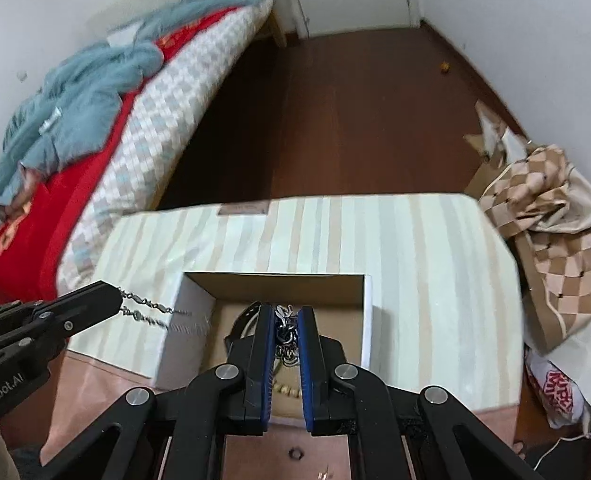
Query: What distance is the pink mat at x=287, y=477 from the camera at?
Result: 20.3 centimeters.
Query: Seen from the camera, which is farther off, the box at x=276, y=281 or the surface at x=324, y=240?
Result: The surface at x=324, y=240.
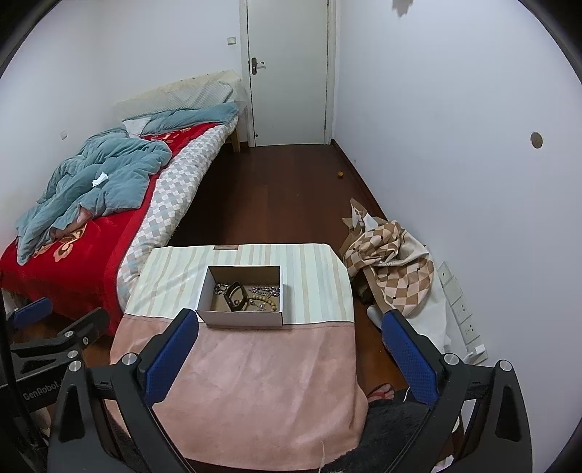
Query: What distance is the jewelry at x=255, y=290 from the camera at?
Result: 53.2 centimeters.
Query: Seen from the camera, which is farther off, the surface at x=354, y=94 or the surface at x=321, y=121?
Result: The surface at x=321, y=121.
